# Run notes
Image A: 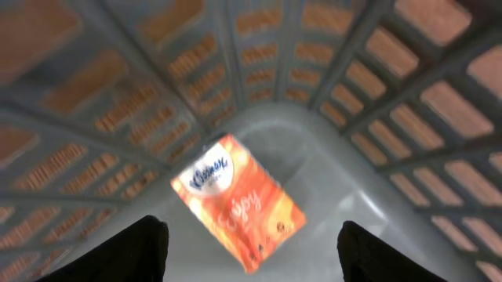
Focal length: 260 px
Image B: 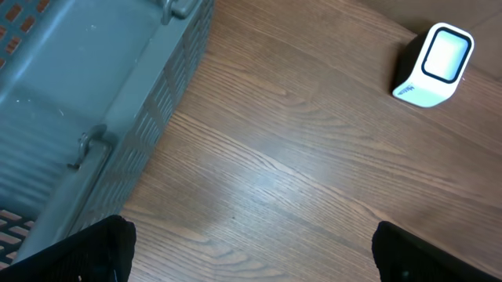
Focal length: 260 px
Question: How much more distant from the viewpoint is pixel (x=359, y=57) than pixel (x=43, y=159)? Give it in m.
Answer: 0.128 m.

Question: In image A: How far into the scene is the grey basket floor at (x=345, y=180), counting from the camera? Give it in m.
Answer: 0.187 m.

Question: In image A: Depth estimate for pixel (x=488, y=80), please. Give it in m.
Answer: 0.080 m.

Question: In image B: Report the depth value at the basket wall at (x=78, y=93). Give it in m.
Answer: 0.391 m.

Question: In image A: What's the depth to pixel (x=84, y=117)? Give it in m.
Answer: 0.094 m.

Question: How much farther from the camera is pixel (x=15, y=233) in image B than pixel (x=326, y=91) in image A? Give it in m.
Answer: 0.146 m.

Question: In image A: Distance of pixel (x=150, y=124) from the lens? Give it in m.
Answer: 0.124 m.

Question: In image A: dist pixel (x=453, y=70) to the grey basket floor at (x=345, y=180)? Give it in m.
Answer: 0.114 m.

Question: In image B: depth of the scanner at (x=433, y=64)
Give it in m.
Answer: 0.437 m.

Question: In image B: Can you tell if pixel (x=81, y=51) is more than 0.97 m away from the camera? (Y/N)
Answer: N.

